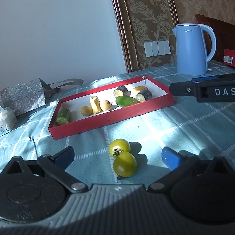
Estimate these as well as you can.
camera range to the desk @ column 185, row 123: 25.6 cm
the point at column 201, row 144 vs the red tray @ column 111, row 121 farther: the red tray @ column 111, row 121
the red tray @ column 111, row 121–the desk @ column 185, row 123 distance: 16.2 cm
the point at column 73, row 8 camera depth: 55.8 cm
